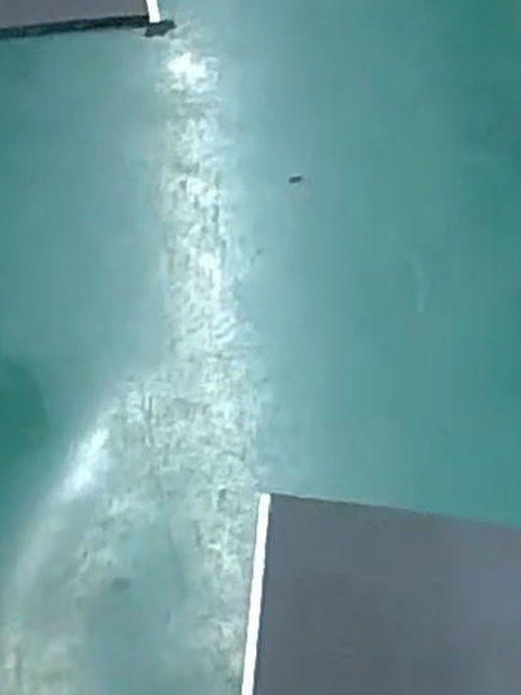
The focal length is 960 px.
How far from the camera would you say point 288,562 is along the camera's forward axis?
0.37 metres

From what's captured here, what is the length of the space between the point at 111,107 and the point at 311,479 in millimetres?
208

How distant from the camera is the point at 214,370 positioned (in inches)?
15.96

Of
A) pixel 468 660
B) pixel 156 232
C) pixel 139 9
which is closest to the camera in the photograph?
pixel 468 660

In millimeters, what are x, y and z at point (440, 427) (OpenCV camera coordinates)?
(72, 31, 398)

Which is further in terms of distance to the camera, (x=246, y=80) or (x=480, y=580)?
(x=246, y=80)

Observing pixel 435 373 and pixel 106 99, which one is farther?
pixel 106 99

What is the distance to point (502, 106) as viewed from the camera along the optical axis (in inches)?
19.34

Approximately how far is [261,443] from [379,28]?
23.7 cm

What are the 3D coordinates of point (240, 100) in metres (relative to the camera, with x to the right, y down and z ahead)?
(-0.010, -0.122, 0.467)

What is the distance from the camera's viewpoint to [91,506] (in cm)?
37.5

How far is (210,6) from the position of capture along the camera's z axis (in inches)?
19.62

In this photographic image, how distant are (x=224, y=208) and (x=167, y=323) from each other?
0.217ft

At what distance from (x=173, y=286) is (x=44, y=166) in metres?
0.09

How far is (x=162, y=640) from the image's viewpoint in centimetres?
35.8

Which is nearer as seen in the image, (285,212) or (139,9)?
(285,212)

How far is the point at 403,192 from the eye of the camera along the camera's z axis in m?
0.46

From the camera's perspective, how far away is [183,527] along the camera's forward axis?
0.38 metres

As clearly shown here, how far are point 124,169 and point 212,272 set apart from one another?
0.07m

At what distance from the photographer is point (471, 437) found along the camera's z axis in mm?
398

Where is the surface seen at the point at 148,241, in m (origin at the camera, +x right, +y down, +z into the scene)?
(-0.051, -0.049, 0.434)

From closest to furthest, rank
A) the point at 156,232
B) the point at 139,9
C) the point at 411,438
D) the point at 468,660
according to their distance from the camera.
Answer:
1. the point at 468,660
2. the point at 411,438
3. the point at 156,232
4. the point at 139,9

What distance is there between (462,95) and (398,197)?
0.08 meters
